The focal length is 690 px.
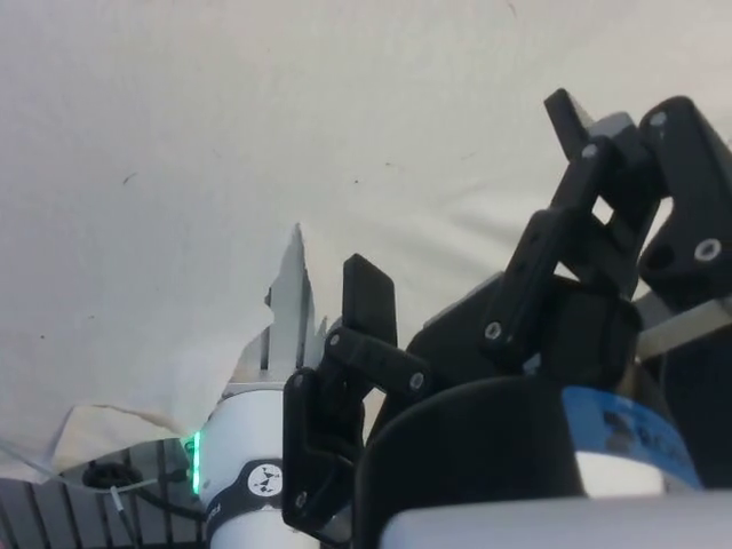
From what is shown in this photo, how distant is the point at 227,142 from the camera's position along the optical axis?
593 millimetres

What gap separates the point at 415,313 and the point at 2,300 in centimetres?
40.8

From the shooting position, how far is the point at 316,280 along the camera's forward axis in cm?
69.3

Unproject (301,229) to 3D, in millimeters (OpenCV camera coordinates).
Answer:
(-63, -55, 659)

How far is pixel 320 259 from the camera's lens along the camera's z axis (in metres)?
0.684

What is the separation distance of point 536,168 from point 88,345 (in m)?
0.482

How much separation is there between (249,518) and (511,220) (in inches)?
15.09

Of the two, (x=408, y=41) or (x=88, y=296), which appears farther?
(x=88, y=296)

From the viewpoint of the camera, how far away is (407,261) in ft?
2.300

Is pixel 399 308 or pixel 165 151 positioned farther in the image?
pixel 399 308

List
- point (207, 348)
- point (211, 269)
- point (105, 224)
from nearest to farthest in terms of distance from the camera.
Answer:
point (105, 224) < point (211, 269) < point (207, 348)

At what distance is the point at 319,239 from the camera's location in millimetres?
669

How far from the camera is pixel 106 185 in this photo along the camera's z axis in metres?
0.605

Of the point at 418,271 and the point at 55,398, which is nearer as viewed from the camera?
the point at 418,271

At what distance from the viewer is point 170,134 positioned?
58.2 cm

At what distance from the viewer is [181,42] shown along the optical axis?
1.755ft

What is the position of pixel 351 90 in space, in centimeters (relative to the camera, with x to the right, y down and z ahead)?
(-1.4, -16.2, 57.7)

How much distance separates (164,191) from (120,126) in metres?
0.068

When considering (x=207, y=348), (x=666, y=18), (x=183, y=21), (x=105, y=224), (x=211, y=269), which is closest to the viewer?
(x=183, y=21)

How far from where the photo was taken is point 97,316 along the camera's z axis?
0.697m

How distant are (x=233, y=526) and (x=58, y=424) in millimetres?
257

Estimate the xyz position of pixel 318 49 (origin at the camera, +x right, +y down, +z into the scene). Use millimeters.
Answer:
(-39, -187, 552)

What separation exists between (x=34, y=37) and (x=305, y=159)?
0.225 m
